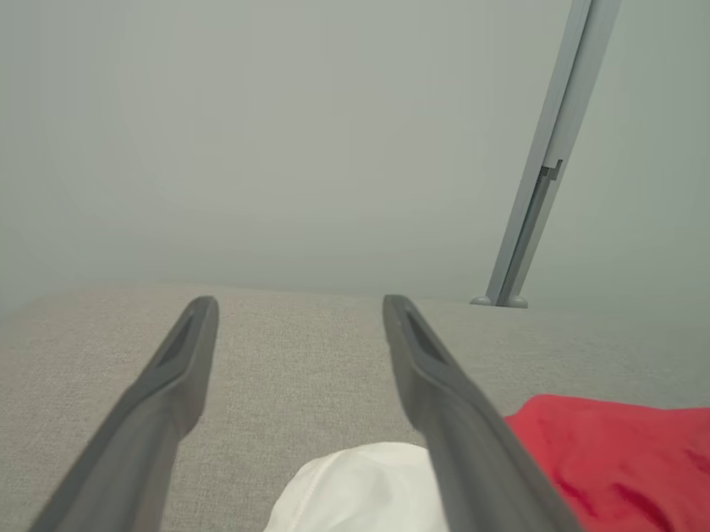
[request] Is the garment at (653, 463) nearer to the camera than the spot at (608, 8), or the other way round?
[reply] The garment at (653, 463)
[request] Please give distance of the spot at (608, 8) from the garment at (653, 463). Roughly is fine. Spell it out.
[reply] Twenty-six inches
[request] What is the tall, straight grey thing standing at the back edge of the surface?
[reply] A metal post
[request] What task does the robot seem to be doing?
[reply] Picking up or sorting cloth items
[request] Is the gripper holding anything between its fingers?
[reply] No, nothing
